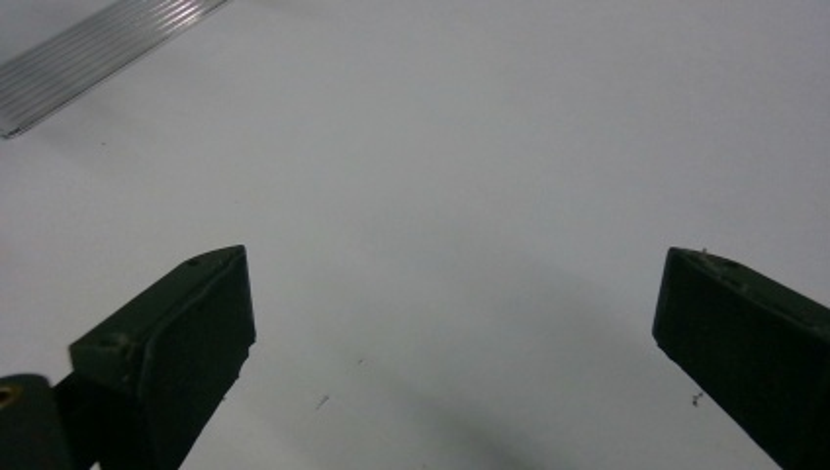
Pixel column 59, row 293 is 0.0 cm above the table.
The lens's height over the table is 15.5 cm.
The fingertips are 5.8 cm off the table.
